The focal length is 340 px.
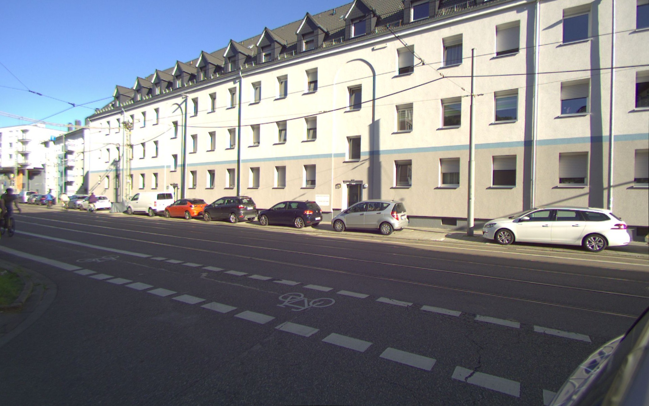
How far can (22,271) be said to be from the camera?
22.6 ft

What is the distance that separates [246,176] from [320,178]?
266 inches

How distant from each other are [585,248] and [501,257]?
4.99 metres

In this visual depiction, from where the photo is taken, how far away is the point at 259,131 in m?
25.2

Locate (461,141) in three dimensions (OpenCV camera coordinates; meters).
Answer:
(7.24, -2.81, 17.20)

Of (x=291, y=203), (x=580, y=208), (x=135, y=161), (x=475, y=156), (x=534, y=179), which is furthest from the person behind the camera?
(x=135, y=161)

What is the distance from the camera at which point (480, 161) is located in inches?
659

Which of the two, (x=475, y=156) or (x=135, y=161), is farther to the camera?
(x=135, y=161)

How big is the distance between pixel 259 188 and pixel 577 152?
1889 centimetres

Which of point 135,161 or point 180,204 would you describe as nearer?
point 180,204

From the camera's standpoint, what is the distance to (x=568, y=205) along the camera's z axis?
1209 centimetres

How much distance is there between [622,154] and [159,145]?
1339 inches

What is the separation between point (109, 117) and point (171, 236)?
34.4 meters

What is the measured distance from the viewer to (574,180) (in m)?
15.0

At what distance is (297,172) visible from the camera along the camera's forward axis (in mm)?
22945

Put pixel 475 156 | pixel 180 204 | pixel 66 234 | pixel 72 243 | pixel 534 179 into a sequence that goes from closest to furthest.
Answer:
pixel 72 243 < pixel 66 234 < pixel 534 179 < pixel 475 156 < pixel 180 204

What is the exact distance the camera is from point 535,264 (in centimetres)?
813

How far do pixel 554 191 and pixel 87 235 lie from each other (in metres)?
19.6

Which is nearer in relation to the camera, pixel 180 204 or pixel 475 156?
pixel 475 156

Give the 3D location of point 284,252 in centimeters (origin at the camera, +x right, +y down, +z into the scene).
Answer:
(-99, 144, 940)

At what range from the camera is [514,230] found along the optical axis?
1277 centimetres

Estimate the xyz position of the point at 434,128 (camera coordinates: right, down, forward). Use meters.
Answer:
(6.10, -3.65, 17.97)

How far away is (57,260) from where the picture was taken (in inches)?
321
